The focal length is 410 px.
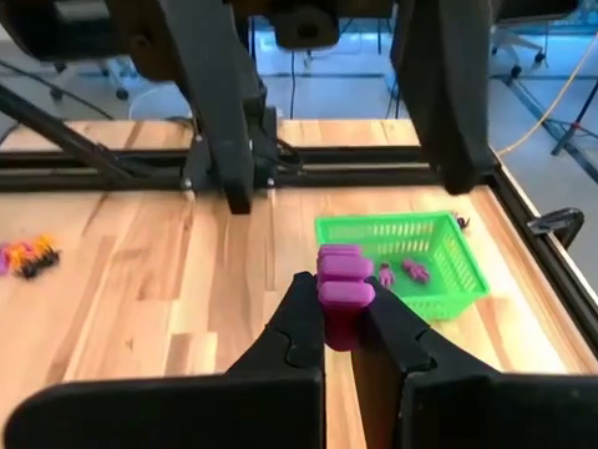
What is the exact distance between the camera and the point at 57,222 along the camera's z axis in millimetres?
499

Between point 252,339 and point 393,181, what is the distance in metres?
0.30

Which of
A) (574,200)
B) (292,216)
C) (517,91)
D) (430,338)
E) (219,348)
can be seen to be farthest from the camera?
(517,91)

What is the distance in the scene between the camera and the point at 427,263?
0.46 metres

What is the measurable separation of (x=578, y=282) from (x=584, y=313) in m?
0.04

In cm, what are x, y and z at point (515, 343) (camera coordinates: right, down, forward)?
(21.2, 11.7, 38.9)

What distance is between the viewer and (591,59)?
2.96 m

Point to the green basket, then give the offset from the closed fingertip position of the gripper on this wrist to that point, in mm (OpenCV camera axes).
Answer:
[399, 251], offset (104, 13, 359)

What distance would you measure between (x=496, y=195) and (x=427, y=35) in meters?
0.52

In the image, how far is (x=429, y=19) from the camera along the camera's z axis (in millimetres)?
88

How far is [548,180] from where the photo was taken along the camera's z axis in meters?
2.00

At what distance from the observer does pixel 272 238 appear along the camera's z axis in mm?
487

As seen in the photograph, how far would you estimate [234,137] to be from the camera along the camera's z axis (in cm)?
8.0

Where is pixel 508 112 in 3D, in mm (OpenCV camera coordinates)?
(1311, -696, 2477)

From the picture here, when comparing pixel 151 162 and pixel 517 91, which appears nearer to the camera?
pixel 151 162

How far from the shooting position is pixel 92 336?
38.9cm

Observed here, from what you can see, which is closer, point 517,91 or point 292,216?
point 292,216
